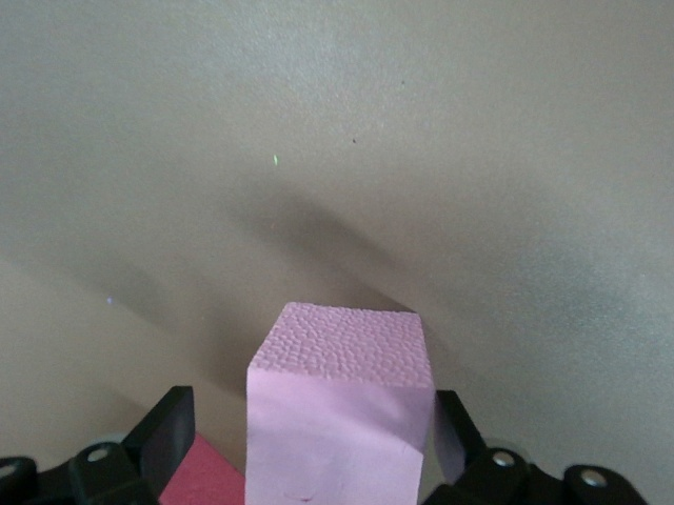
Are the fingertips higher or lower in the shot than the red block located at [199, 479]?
higher
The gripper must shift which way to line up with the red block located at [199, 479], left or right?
left
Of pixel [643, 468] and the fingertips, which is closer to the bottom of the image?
pixel [643, 468]
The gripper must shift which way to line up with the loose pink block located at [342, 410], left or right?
right
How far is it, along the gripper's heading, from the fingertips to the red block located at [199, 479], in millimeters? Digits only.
25
